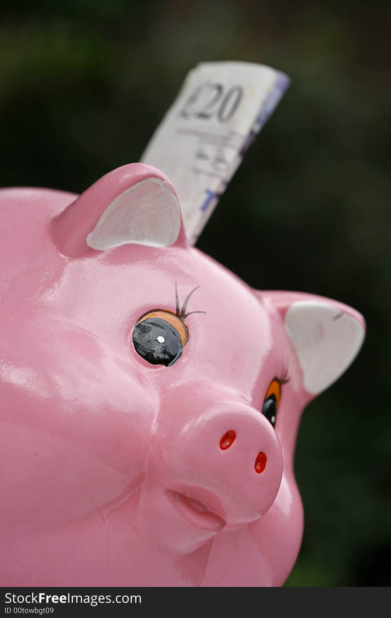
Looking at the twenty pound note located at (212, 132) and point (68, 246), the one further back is the twenty pound note located at (212, 132).
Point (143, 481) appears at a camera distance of 31.1 cm.
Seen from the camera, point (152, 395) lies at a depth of 31.2 cm.
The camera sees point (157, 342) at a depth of 32.0 cm.
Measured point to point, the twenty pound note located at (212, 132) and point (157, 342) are 12.0 cm apart.
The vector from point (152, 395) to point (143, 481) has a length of 2.4 cm.
